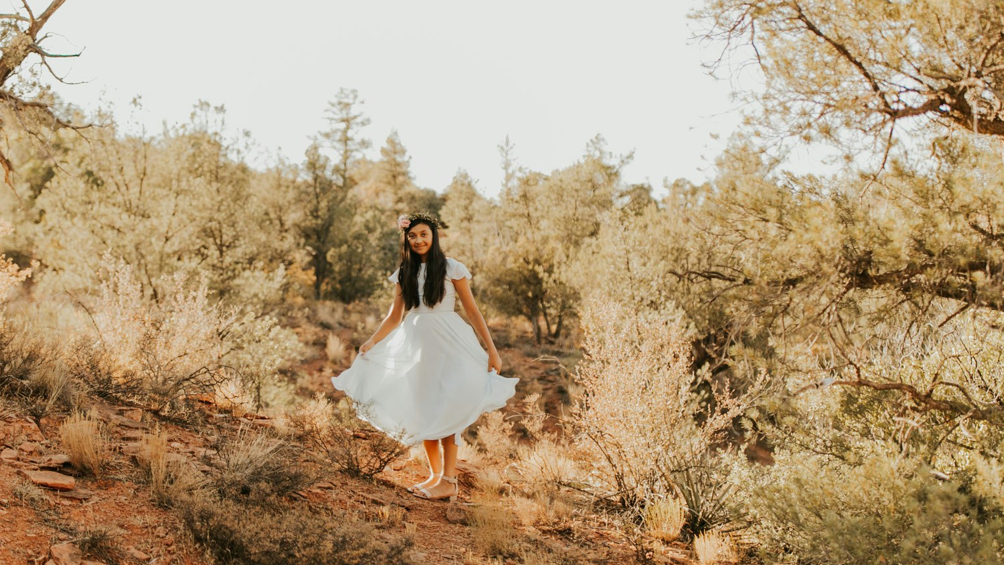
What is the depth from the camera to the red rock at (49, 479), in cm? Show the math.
Edges: (23, 472), (75, 484)
Physical size across the line of sight ≈ 32.1 cm
Size in the image = sqrt((75 - 23)^2 + (484 - 472)^2) = 53 px
Focal length ≈ 770 px
Depth = focal length * physical size / size in the image = 770 * 32.1 / 53 = 466.4 cm
